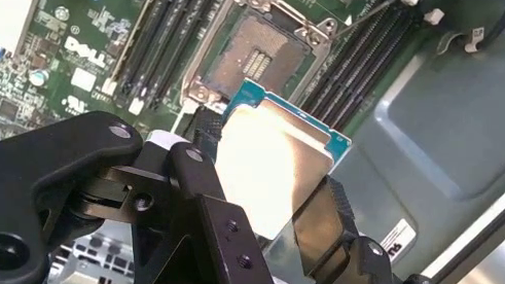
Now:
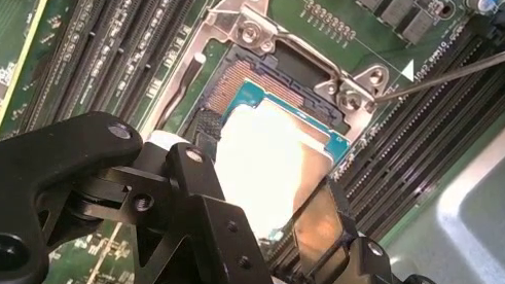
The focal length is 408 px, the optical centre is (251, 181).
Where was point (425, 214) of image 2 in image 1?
[368, 118]
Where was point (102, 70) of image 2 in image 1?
[172, 23]
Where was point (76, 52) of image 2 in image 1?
[160, 12]
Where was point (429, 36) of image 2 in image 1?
[358, 0]
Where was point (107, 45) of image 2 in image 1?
[176, 8]
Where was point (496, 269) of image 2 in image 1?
[401, 134]
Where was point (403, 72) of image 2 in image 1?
[345, 22]
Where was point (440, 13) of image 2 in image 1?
out of view
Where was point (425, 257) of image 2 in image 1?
[366, 140]
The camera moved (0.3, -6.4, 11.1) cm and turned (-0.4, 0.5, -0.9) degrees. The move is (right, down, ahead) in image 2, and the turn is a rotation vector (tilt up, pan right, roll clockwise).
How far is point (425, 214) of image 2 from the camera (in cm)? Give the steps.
In image 1: (368, 118)
Lens distortion: small
Corrected for the turn = (368, 118) rotated by (0.4, -0.5, 0.9) degrees = (365, 117)
Parallax in y = 117 - 214 = -97 px
Pixels from centre = 117 - 181 = -64 px
Depth = (focal length * move down - pixels from centre * move ahead) / parallax = (408 * (-6.4) - (-64) * 11.1) / (-97) = (-2611.2 - (-710.4)) / (-97) = -1900.8 / (-97) = 19.6 cm
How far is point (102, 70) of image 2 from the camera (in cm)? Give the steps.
In image 1: (172, 23)
Lens distortion: small
Corrected for the turn = (172, 23) rotated by (0.4, -0.5, 0.9) degrees = (171, 18)
Parallax in x = 171 - 102 = 69 px
Pixels from centre = 171 - 251 = -80 px
Depth = (focal length * move right - pixels from centre * move ahead) / parallax = (408 * 0.3 - (-80) * 11.1) / 69 = (122.4 - (-888)) / 69 = 1010.4 / 69 = 14.6 cm
